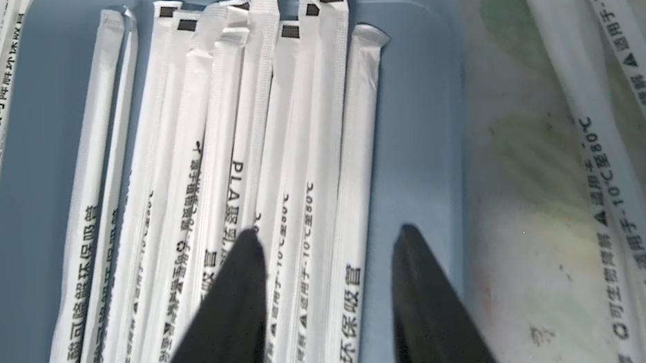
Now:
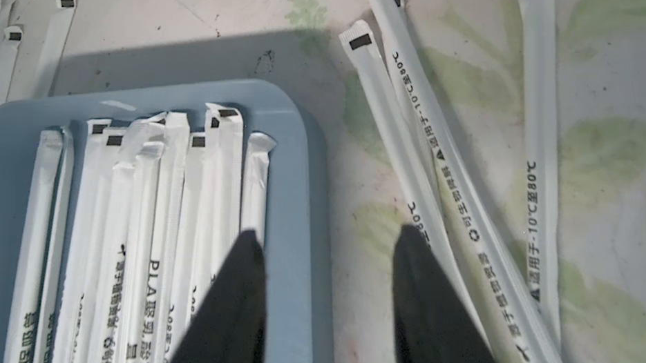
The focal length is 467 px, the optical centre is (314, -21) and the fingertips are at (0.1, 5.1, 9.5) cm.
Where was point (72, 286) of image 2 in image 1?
[138, 182]
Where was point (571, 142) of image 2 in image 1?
out of view
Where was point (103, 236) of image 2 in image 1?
[175, 130]
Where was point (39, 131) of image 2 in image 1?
[99, 10]
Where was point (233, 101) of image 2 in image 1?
out of view
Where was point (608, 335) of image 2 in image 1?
out of view
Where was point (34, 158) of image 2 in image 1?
[94, 40]
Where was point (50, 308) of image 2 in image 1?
[114, 203]
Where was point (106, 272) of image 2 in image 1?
[179, 170]
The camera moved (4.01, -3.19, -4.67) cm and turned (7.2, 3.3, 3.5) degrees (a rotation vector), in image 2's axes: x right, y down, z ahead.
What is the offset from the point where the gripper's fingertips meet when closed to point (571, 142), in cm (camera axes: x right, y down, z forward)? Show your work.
Same point in image 1: out of view, so can't triangulate
Depth ≈ 19.1 cm
Right of the camera ≈ 10.5 cm
Down from the camera ≈ 6.2 cm
Offset = (right, down, depth) − fingertips = (10.5, 6.2, 19.1) − (0.1, 5.1, 9.5) = (10.4, 1.1, 9.6) cm
If I closed now, would that point be between the fingertips? no
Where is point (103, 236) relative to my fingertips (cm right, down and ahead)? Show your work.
Same point in image 1: (175, 130)
Lens distortion: small
With the camera's turn undone = (175, 130) rotated by (-7.2, -3.3, -3.5) degrees = (149, 211)
Shift in x = 149 − 103 = 46 px
Pixels from centre = 149 − 314 = -165 px
Depth = (focal length × move right − pixels from centre × move ahead) ÷ shift = (467 × 4.01 − (-165) × (-4.67)) ÷ 46 = (1872.67 − 770.55) ÷ 46 = 1102.12 ÷ 46 = 24.0 cm
Right of the camera ≈ -10.8 cm
Down from the camera ≈ 12.4 cm
Offset = (right, down, depth) − fingertips = (-10.8, 12.4, 24.0) − (0.1, 5.1, 9.5) = (-10.9, 7.3, 14.5) cm
If I closed now, would that point be between the fingertips? no
